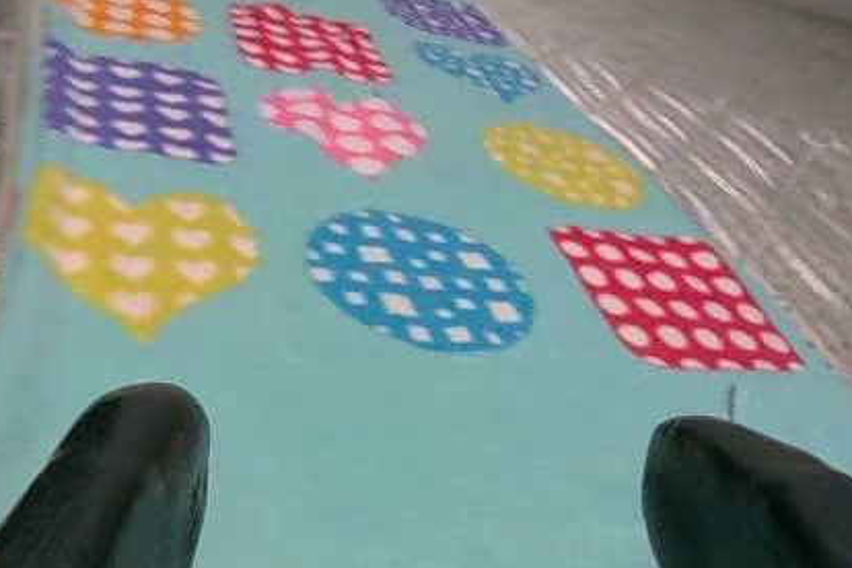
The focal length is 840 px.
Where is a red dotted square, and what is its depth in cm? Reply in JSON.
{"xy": [671, 299], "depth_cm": 54.0}
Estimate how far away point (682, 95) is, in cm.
93.4
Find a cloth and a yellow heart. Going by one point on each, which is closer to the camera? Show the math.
Cloth: at (315, 206), depth ≈ 50.2 cm
Yellow heart: at (151, 258), depth ≈ 41.2 cm
Depths: 41.2 < 50.2
Answer: yellow heart
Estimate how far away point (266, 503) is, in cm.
31.4
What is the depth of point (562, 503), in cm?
35.9
